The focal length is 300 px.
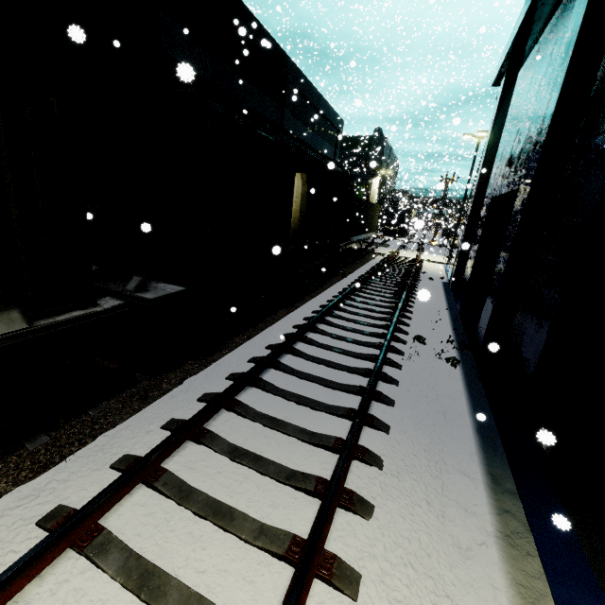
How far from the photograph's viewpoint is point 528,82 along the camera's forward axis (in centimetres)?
1115

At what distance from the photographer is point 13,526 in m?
2.97

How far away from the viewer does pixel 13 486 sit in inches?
135

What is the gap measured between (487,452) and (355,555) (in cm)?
295

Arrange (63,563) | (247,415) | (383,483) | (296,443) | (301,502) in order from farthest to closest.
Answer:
1. (247,415)
2. (296,443)
3. (383,483)
4. (301,502)
5. (63,563)

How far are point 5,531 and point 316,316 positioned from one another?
6.86m

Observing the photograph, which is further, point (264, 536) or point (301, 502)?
point (301, 502)

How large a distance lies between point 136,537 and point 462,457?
4.37m

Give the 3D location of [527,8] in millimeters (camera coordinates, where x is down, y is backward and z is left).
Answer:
(-9423, -9680, -7184)

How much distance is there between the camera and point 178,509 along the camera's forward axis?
3240 millimetres

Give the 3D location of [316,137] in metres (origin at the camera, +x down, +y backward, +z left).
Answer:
(-12.48, -22.89, -1.04)

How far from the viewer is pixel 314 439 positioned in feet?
14.4

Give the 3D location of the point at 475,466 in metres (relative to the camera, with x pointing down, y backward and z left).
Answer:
(2.41, -4.44, -2.55)

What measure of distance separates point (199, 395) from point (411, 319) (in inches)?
293

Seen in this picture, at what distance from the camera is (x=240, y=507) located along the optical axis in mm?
3346

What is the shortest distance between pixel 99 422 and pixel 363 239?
2054 centimetres

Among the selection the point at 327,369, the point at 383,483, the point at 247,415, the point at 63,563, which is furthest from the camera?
the point at 327,369

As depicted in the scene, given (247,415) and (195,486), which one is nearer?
(195,486)

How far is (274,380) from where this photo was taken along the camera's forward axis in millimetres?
5816

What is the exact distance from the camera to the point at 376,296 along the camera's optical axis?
41.8ft

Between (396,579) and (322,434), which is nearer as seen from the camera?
(396,579)

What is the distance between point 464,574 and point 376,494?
1043mm

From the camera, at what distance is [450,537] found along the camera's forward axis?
133 inches
